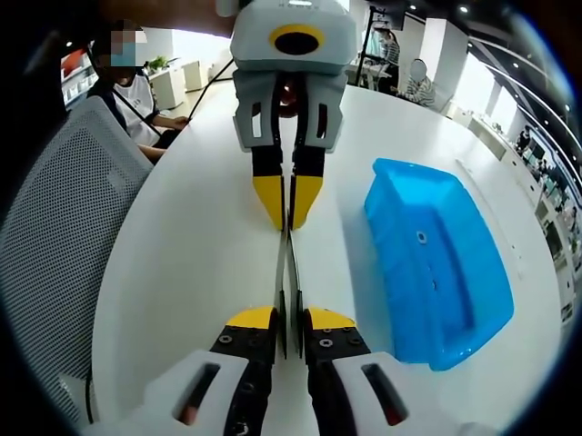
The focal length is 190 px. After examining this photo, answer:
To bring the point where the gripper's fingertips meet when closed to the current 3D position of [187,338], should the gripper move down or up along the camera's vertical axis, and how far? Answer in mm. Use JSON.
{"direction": "down", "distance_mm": 20}

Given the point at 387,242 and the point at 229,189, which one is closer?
the point at 387,242

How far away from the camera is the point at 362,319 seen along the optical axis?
0.395 ft

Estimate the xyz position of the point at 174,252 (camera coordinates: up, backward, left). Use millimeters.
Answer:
(-26, -142, 101)

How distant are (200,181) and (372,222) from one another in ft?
0.604

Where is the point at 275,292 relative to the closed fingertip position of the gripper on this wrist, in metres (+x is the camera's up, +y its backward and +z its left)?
(0.011, -0.005, 0.016)

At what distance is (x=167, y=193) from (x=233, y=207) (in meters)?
0.087

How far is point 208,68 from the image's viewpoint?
2827 millimetres

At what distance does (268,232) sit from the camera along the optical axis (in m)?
0.161

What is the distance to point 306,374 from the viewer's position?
3.76 inches

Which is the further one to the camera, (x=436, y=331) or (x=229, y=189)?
(x=229, y=189)

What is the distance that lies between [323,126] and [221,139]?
0.616 ft

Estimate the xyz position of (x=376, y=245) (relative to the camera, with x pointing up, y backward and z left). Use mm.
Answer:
(-20, -154, -73)

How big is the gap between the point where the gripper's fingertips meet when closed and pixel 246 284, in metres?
0.041

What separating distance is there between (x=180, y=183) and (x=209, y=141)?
0.094 meters

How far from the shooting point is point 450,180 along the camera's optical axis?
158mm

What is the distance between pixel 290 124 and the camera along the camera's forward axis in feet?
0.941

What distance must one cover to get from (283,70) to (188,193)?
15.2cm

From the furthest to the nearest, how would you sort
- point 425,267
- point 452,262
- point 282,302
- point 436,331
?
point 452,262, point 282,302, point 425,267, point 436,331

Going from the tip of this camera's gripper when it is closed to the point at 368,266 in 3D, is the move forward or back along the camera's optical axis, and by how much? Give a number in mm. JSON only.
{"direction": "forward", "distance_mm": 21}

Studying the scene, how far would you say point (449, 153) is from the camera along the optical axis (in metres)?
0.314

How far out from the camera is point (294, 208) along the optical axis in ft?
0.486

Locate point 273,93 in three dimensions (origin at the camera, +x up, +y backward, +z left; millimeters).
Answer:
(92, -114, 13)

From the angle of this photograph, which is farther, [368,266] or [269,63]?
[368,266]

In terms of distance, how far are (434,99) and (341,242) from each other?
2273 mm

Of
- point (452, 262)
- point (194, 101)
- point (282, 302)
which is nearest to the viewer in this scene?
point (282, 302)

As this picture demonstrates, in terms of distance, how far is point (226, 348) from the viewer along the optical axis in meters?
0.060
